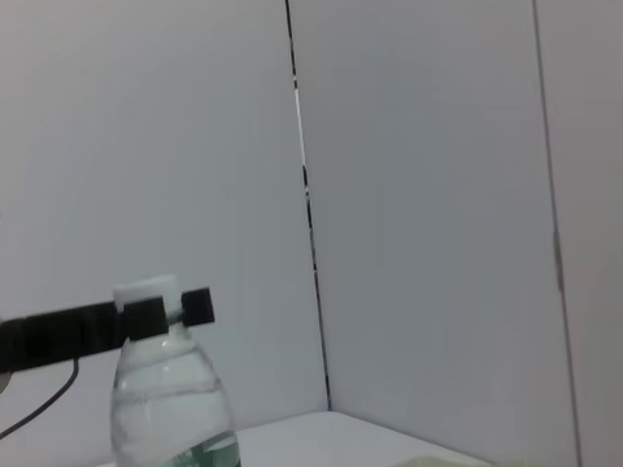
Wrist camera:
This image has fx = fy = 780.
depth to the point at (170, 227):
36.2 inches.
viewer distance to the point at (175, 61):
36.4 inches.
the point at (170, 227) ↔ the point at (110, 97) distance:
6.4 inches.
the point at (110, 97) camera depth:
35.0 inches.
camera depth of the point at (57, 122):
33.9 inches.
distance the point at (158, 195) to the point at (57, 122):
5.4 inches.
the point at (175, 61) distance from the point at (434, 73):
12.8 inches.
